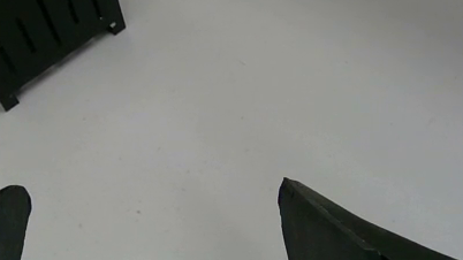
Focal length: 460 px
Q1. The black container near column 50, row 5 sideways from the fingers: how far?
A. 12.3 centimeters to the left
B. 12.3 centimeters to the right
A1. A. 12.3 centimeters to the left

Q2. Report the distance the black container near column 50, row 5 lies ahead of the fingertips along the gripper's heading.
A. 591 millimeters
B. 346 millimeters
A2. B. 346 millimeters

